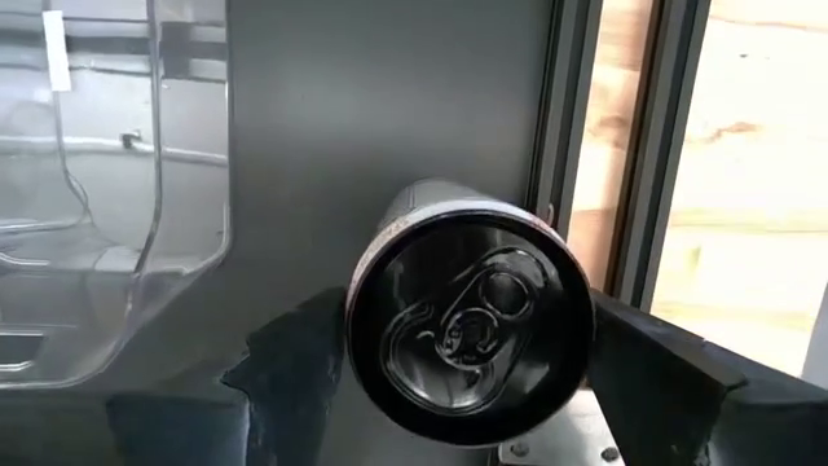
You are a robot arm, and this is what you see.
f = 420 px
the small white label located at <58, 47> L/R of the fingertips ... left
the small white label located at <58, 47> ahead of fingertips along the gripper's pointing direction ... 14.9 centimetres
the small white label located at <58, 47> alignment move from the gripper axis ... 20.5 centimetres to the left, 7.2 centimetres up
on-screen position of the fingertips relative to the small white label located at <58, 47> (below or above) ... below
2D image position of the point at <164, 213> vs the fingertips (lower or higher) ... higher
